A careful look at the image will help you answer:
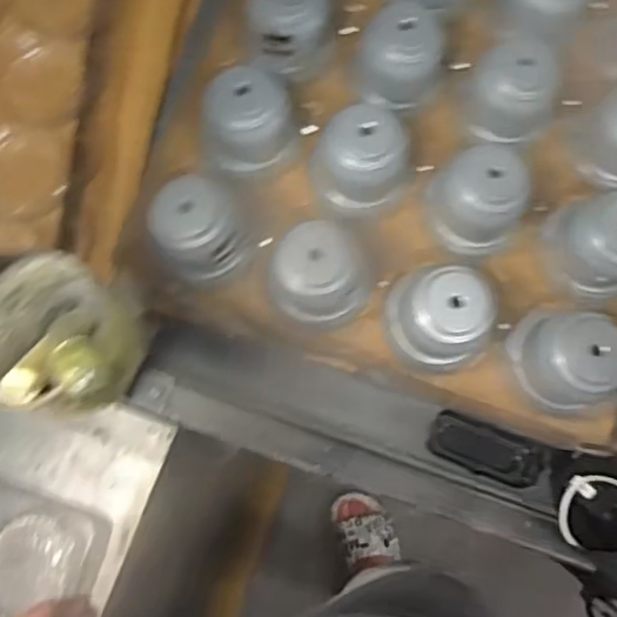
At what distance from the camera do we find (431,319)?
0.520 metres

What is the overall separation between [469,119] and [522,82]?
0.072 metres

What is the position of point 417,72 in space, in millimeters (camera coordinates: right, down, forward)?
(96, -209, 585)

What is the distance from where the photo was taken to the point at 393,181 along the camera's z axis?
592 millimetres

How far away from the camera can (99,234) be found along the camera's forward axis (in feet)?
2.653

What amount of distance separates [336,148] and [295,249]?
9.5 centimetres

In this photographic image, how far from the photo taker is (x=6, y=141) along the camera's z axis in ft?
2.491

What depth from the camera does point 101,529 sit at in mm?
756

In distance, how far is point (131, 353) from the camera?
0.444 metres

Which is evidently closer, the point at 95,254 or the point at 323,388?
the point at 323,388

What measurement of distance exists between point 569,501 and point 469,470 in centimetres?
11.1

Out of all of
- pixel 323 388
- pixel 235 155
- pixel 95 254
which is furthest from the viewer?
pixel 95 254

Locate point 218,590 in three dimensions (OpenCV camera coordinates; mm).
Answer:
(-187, 581, 1445)

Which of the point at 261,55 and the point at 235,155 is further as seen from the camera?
the point at 261,55

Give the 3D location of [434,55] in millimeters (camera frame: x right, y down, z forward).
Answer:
(110, -222, 583)

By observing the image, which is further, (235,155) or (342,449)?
(342,449)

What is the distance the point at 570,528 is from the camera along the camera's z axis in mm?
658

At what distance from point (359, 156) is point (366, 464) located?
34.5 centimetres

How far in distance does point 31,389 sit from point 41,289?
0.263 ft

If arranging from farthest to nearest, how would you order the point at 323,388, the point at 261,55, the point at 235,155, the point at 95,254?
the point at 95,254
the point at 323,388
the point at 261,55
the point at 235,155

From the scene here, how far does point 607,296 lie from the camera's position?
566 millimetres

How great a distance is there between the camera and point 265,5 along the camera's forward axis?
576mm

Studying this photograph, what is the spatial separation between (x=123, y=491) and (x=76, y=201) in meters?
0.332
